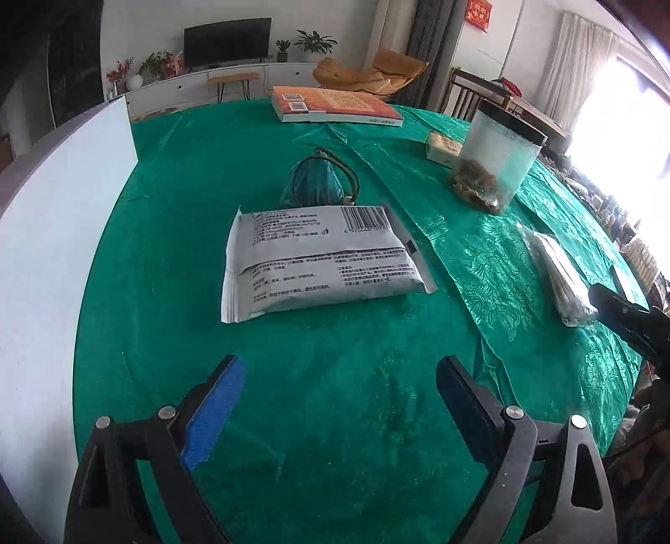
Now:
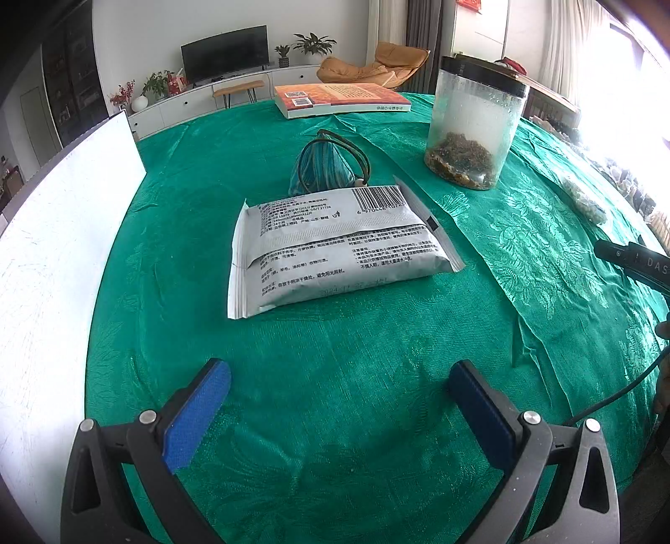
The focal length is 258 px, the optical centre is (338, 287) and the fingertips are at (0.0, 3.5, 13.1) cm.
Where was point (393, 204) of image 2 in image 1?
[377, 225]
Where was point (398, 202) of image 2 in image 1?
[382, 224]
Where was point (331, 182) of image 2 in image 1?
[322, 198]
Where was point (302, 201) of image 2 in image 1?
[294, 214]
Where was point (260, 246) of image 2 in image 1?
[253, 255]
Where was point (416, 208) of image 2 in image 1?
[398, 230]
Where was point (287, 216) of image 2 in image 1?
[279, 228]
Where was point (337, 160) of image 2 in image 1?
[329, 177]
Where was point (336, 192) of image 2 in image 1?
[326, 208]
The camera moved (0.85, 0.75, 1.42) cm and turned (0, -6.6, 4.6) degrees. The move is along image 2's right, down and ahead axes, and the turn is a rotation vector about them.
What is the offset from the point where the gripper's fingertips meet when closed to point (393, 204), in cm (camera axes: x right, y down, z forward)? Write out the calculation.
Same point in image 1: (377, 225)
Lens distortion: too large to triangulate
Estimated depth ~ 15.2 cm
Right of the camera ~ 3.4 cm
Down from the camera ~ -5.2 cm
From the fingertips = (right, down, depth) - fingertips = (3.4, -5.2, 15.2) - (0.0, 3.5, 13.1) = (3.4, -8.7, 2.1) cm
Between the fingers? no
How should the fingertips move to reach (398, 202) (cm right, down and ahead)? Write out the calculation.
Same point in image 1: (382, 224)
Lens distortion: too large to triangulate
Estimated depth ~ 15.3 cm
Right of the camera ~ 3.8 cm
Down from the camera ~ -5.4 cm
From the fingertips = (right, down, depth) - fingertips = (3.8, -5.4, 15.3) - (0.0, 3.5, 13.1) = (3.8, -8.9, 2.2) cm
Between the fingers? no
